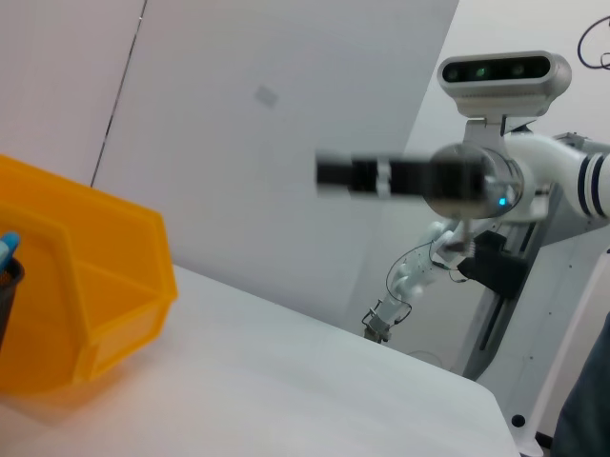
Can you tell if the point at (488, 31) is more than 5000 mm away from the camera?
No
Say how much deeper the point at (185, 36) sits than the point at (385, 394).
The depth of the point at (185, 36) minus the depth of the point at (385, 394) comes out to 195 mm.
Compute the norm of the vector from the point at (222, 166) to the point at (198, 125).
The direct distance between the point at (222, 166) and the point at (198, 125) works out to 64 mm.
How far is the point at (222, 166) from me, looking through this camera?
From the look of it, the point at (222, 166) is 801 mm from the camera.
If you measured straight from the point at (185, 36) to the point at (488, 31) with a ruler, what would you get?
The estimated distance from the point at (488, 31) to the point at (185, 36) is 1820 mm.
